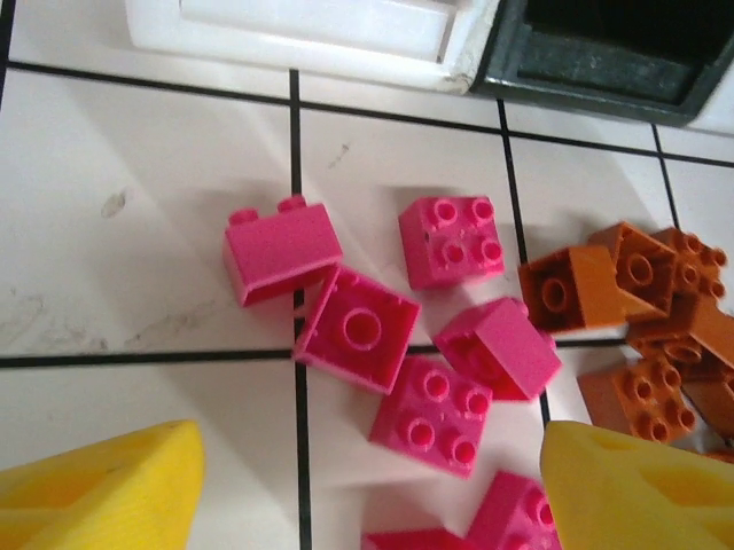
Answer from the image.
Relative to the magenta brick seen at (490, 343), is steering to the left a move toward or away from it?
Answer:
away from
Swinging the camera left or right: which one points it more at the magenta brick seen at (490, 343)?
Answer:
right
